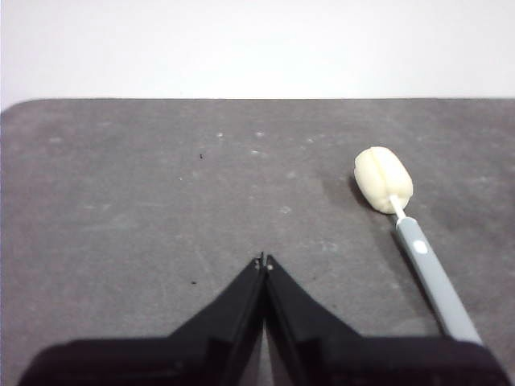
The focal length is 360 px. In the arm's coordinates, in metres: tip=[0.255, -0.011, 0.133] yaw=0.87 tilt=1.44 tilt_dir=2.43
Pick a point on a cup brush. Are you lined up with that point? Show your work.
Cup brush: pixel (401, 232)
Where the gripper would land if lowered straight down: below the image
Error right in the image: about 0.134 m
Error up in the image: about 0.178 m
Image right, in the arm's axes = (cos(yaw), sin(yaw)) = (cos(0.87), sin(0.87)) = (0.645, 0.764)
Image up, in the arm's axes = (-sin(yaw), cos(yaw)) = (-0.764, 0.645)
Move = error right * image right + error up * image up = 0.134 * (0.645, 0.764) + 0.178 * (-0.764, 0.645) = (-0.050, 0.217) m
New position = tip + move = (0.255, -0.011) + (-0.050, 0.217) = (0.205, 0.206) m
Length of the move = sqrt((-0.050)^2 + 0.217^2) = 0.223 m
Lined up (within 0.02 m)? 0.223 >= 0.02, so no
